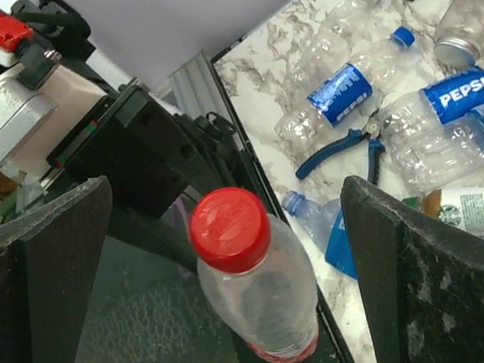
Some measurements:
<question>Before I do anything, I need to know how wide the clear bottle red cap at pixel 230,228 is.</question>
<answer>3.1 centimetres.</answer>
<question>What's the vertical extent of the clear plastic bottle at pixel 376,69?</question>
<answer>5.8 centimetres.</answer>
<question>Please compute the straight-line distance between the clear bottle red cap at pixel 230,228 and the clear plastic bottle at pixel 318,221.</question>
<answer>40.4 centimetres.</answer>
